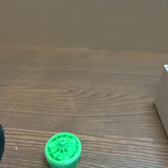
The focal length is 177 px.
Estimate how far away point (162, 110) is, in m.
0.317
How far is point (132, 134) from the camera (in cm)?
30.0
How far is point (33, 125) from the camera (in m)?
0.307
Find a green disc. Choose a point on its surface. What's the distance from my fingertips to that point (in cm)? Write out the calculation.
Where the fingertips would meet: at (89, 133), depth ≈ 9.5 cm
Green disc: at (64, 149), depth ≈ 24.2 cm
Ahead = object depth − fingertip depth = 24.2 − 9.5 = 14.7 cm
Right of the fingertips ≈ -3.7 cm
Down from the fingertips ≈ 7.4 cm
Total distance = √(ahead² + right² + down²) = √(14.7² + (-3.7)² + 7.4²) = 16.9 cm
